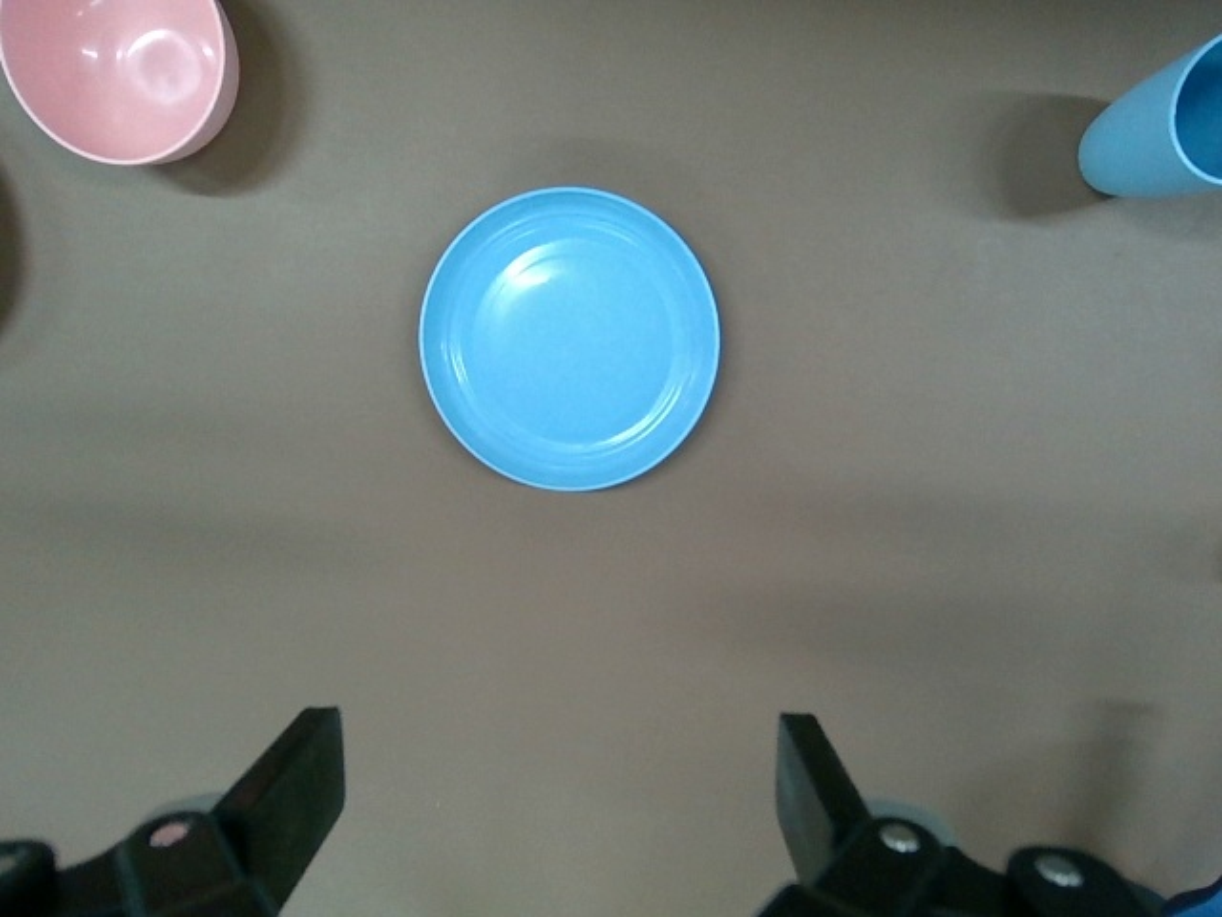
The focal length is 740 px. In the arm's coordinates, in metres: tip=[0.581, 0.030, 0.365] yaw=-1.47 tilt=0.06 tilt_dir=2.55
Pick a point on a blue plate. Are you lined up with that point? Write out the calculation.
Blue plate: at (569, 339)
Spot straight below the gripper: (615, 464)
Gap right in the picture ~ -0.030 m
Gap up in the picture ~ 0.087 m
Picture right, in the arm's axes = (cos(yaw), sin(yaw)) = (cos(-1.47), sin(-1.47)) = (0.101, -0.995)
Picture up, in the arm's axes = (-sin(yaw), cos(yaw)) = (0.995, 0.101)
Move = gap right * picture right + gap up * picture up = -0.030 * (0.101, -0.995) + 0.087 * (0.995, 0.101) = (0.084, 0.039) m
New position = tip + move = (0.581, 0.030) + (0.084, 0.039) = (0.665, 0.069) m
Distance to move = sqrt(0.084**2 + 0.039**2) = 0.093 m
Lined up (within 0.02 m)? 0.093 >= 0.02, so no
